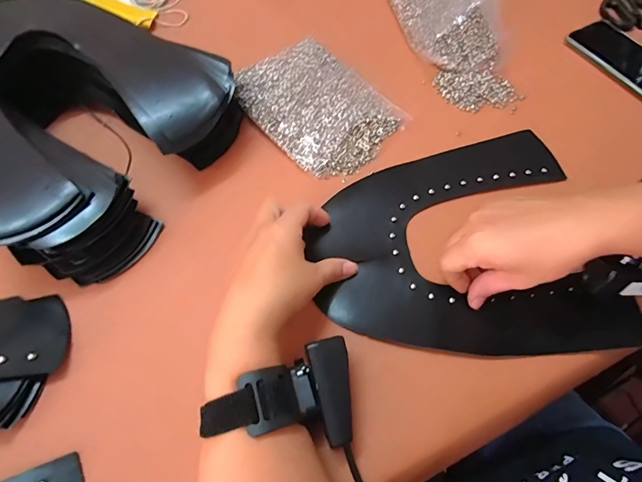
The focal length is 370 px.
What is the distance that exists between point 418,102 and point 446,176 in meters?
0.13

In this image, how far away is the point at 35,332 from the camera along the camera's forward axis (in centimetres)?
31.3

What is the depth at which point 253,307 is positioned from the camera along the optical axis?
0.24 metres

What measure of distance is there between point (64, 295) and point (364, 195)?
285 mm

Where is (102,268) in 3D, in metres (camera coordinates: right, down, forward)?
(-0.189, 0.024, 0.336)

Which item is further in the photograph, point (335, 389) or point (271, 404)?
point (335, 389)

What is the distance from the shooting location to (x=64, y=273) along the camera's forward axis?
0.33 meters

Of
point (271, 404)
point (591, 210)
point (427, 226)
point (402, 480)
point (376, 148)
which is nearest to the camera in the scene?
point (271, 404)

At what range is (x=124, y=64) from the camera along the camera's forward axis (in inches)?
14.17

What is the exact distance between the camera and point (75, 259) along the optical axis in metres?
0.34

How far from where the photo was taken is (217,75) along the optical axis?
0.37 meters

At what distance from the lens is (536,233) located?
0.819 feet

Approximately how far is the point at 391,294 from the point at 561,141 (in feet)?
1.62

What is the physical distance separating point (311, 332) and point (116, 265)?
0.19m

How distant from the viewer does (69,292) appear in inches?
13.28

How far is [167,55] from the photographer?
37.4 cm

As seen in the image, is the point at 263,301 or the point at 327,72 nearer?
the point at 263,301

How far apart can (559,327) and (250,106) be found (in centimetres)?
37.1

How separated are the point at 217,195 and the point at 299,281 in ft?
0.54

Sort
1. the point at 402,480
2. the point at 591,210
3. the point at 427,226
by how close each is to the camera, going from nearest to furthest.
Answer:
the point at 591,210 < the point at 402,480 < the point at 427,226

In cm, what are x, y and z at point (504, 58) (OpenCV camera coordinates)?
(29.8, -29.5, 58.9)

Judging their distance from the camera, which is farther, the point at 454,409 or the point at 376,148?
the point at 376,148

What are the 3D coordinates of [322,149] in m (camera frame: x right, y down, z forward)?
(0.002, -0.098, 0.397)
